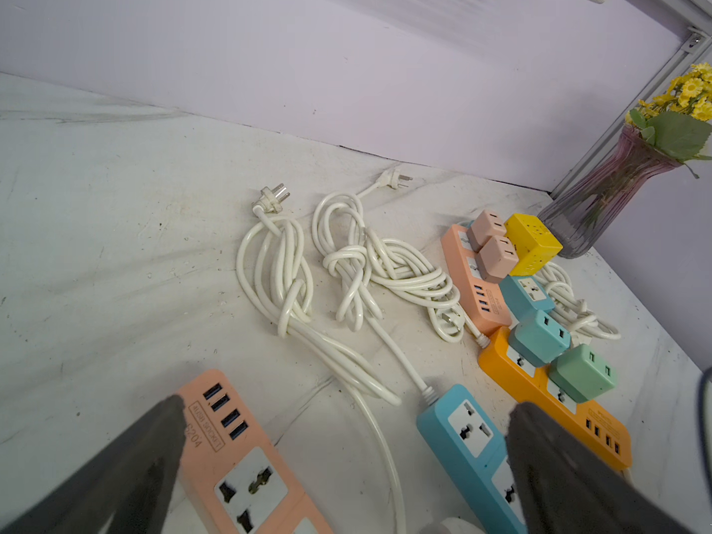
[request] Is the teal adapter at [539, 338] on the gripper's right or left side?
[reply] Right.
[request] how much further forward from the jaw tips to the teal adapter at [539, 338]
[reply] ~8.2 in.
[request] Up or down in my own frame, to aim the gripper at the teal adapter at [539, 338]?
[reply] Down.
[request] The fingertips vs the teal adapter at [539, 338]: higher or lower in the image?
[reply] Lower.
